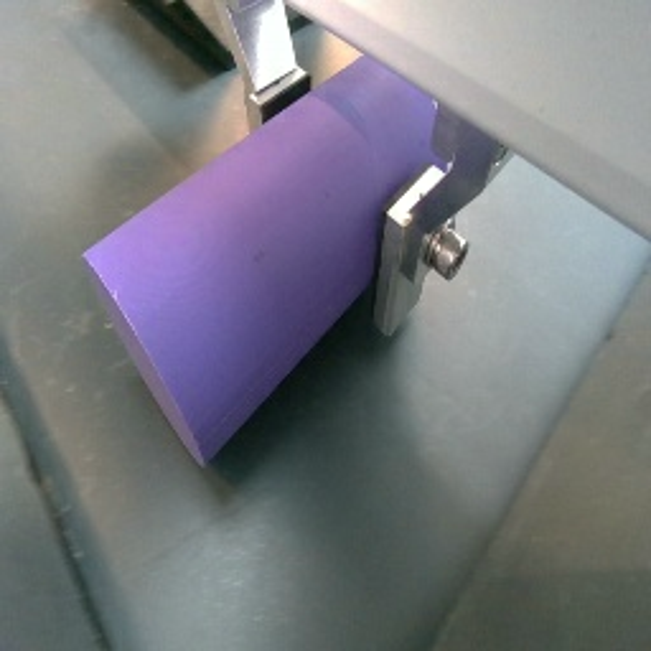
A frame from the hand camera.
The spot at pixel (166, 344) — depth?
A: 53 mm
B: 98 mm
B
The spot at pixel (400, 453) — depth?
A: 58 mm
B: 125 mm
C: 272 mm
B
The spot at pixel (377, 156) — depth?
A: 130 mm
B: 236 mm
A
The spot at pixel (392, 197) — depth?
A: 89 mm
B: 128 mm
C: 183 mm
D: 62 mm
B
